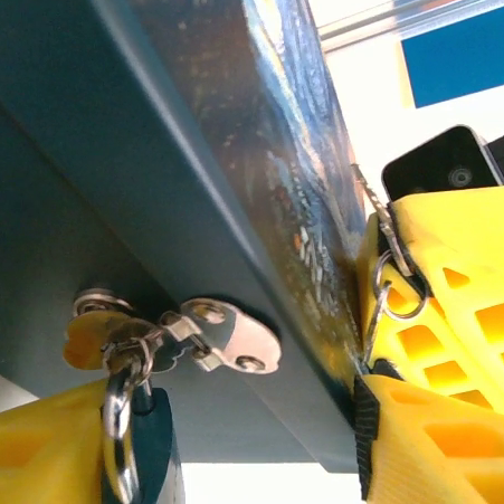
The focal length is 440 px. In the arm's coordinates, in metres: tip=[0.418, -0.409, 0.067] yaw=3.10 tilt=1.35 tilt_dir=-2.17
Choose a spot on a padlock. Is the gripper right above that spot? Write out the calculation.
Padlock: at (150, 444)
Where the gripper would land: (238, 398)
Error right in the image ≈ -0.010 m
Error up in the image ≈ -0.009 m
Image right, in the arm's axes = (cos(yaw), sin(yaw)) = (cos(3.10), sin(3.10)) = (-0.999, 0.042)
Image up, in the arm's axes = (-sin(yaw), cos(yaw)) = (-0.042, -0.999)
Move = error right × image right + error up × image up = -0.010 × (-0.999, 0.042) + (-0.009) × (-0.042, -0.999) = (0.010, 0.009) m
Target = tip + move = (0.418, -0.409) + (0.010, 0.009) = (0.428, -0.400) m
Distance to move = √(0.010² + 0.009²) = 0.013 m
Lined up (within 0.02 m)? 0.013 < 0.02, so yes
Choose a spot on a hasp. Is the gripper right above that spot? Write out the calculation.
Hasp: at (219, 342)
Where the gripper would land: (238, 398)
Error right in the image ≈ -0.018 m
Error up in the image ≈ 0.007 m
Image right, in the arm's axes = (cos(yaw), sin(yaw)) = (cos(3.10), sin(3.10)) = (-0.999, 0.042)
Image up, in the arm's axes = (-sin(yaw), cos(yaw)) = (-0.042, -0.999)
Move = error right × image right + error up × image up = -0.018 × (-0.999, 0.042) + 0.007 × (-0.042, -0.999) = (0.018, -0.008) m
Target = tip + move = (0.418, -0.409) + (0.018, -0.008) = (0.436, -0.417) m
Distance to move = √(0.018² + (-0.008)²) = 0.01970 m
Lined up (within 0.02 m)? 0.01970 < 0.02, so yes
